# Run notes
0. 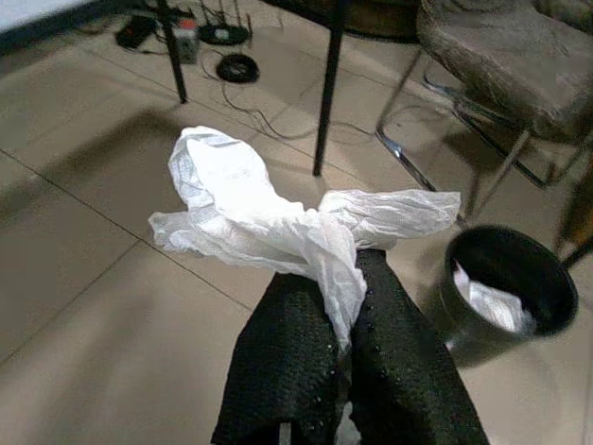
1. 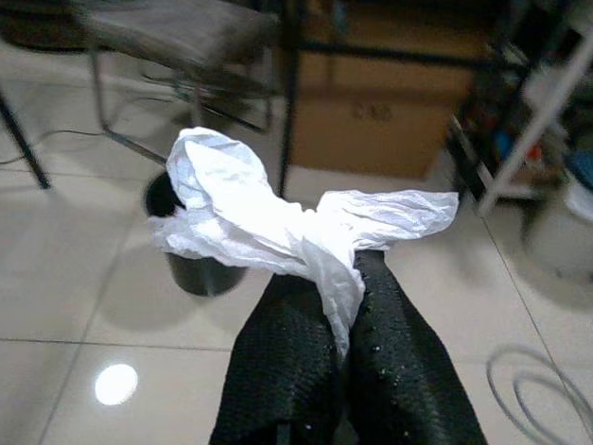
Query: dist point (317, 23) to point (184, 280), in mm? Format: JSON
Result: {"value_mm": 683}
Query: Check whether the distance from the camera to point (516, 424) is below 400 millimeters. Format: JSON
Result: {"value": false}
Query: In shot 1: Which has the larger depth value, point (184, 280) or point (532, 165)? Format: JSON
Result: {"value": "point (532, 165)"}
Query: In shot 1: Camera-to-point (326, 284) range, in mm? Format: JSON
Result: {"value_mm": 64}
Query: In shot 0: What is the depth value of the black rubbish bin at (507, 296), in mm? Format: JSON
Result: {"value_mm": 815}
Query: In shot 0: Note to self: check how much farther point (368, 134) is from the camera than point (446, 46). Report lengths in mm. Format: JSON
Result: {"value_mm": 373}
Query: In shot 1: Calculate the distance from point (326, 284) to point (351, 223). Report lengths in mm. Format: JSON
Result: {"value_mm": 23}
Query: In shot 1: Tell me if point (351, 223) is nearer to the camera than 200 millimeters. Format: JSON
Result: {"value": true}
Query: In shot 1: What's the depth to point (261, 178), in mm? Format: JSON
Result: {"value_mm": 90}
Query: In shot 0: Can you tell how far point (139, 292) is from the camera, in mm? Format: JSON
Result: {"value_mm": 915}
